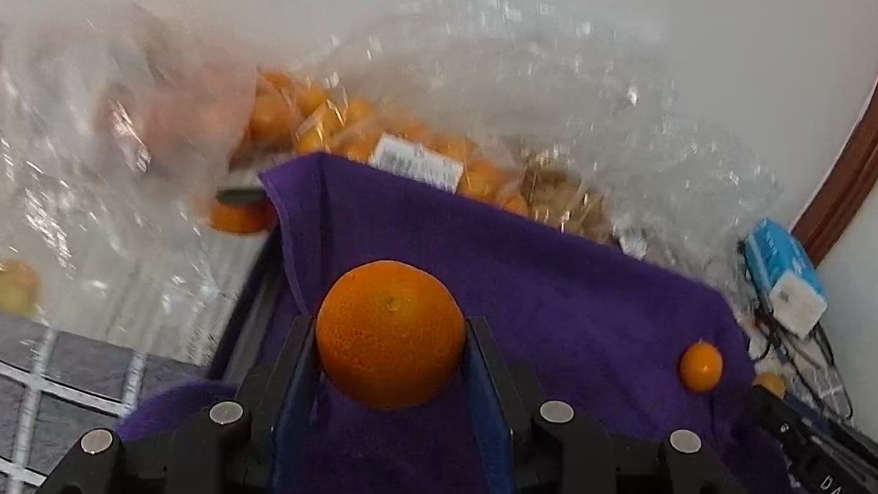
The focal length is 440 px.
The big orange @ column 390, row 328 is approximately 1.5 inches in width.
